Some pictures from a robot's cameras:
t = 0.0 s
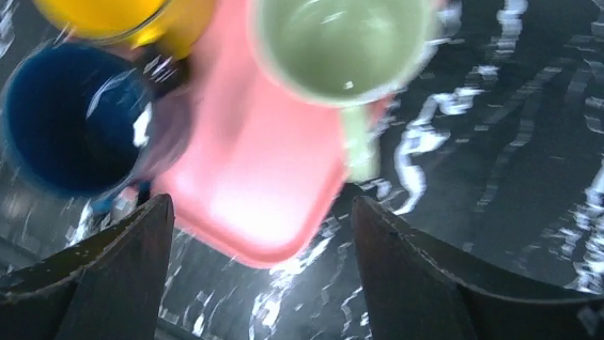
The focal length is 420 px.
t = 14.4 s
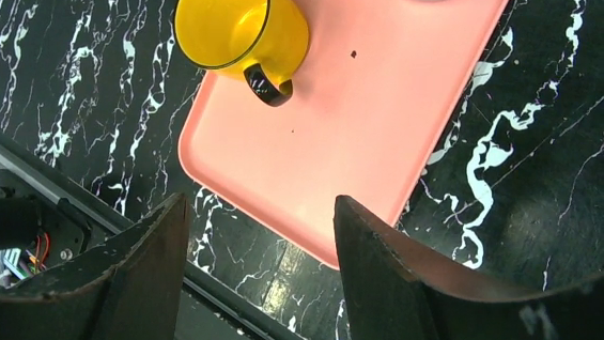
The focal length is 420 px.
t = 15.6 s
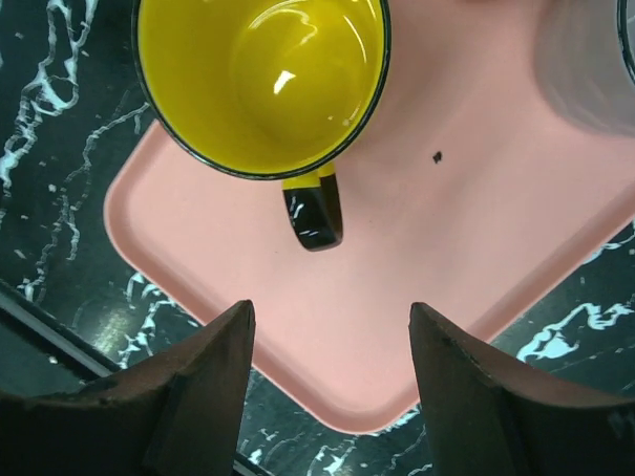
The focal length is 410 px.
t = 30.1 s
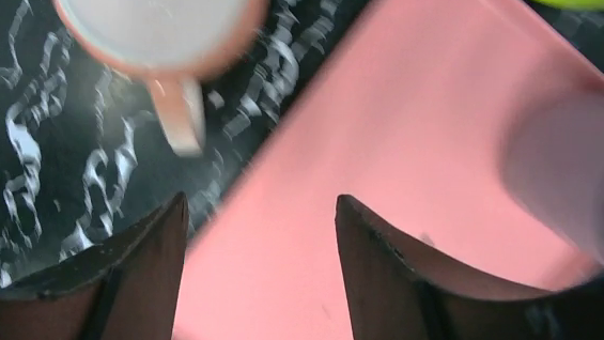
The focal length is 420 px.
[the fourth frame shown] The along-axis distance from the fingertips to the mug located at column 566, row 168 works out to 1.7 inches.
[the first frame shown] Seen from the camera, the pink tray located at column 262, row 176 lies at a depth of 11.7 inches.
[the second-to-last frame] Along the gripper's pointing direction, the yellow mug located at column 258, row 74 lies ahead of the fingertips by 4.9 inches.
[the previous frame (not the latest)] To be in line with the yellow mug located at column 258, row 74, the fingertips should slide 1.5 inches left.
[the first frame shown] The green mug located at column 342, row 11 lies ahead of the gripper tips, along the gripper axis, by 6.7 inches.
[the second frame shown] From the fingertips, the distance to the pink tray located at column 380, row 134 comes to 8.3 inches.
